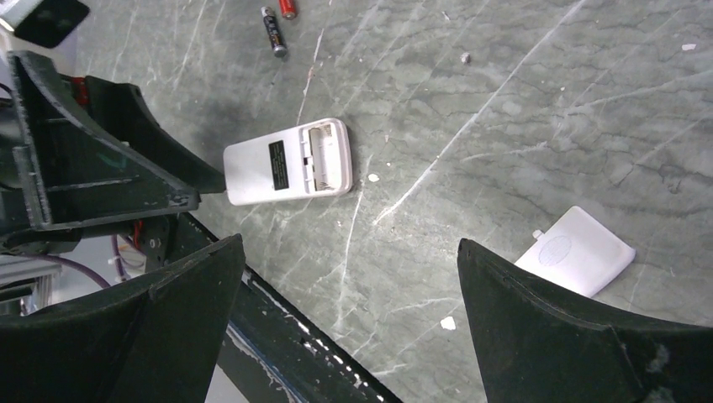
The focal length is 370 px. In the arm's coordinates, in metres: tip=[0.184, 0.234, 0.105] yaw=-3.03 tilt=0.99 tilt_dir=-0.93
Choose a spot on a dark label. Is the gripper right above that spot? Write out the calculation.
Dark label: at (278, 161)
Spot straight below the gripper: (447, 222)
Gap right in the image ≈ -0.130 m
Gap up in the image ≈ 0.039 m
Image right, in the arm's axes = (cos(yaw), sin(yaw)) = (cos(-3.03), sin(-3.03)) = (-0.994, -0.111)
Image up, in the arm's axes = (-sin(yaw), cos(yaw)) = (0.111, -0.994)
Move = gap right × image right + gap up × image up = -0.130 × (-0.994, -0.111) + 0.039 × (0.111, -0.994) = (0.134, -0.024) m
Goal = tip + move = (0.184, 0.234) + (0.134, -0.024) = (0.318, 0.210) m
Length of the move = √(0.134² + (-0.024)²) = 0.136 m
Lined up (within 0.02 m)? 0.136 ≥ 0.02, so no
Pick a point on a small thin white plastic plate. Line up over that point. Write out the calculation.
Small thin white plastic plate: at (578, 256)
Spot straight below the gripper: (447, 222)
Gap right in the image ≈ 0.071 m
Gap up in the image ≈ -0.011 m
Image right, in the arm's axes = (cos(yaw), sin(yaw)) = (cos(-3.03), sin(-3.03)) = (-0.994, -0.111)
Image up, in the arm's axes = (-sin(yaw), cos(yaw)) = (0.111, -0.994)
Move = gap right × image right + gap up × image up = 0.071 × (-0.994, -0.111) + (-0.011) × (0.111, -0.994) = (-0.072, 0.003) m
Goal = tip + move = (0.184, 0.234) + (-0.072, 0.003) = (0.112, 0.237) m
Length of the move = √((-0.072)² + 0.003²) = 0.072 m
Lined up before the move (within 0.02 m)? 0.072 ≥ 0.02, so no
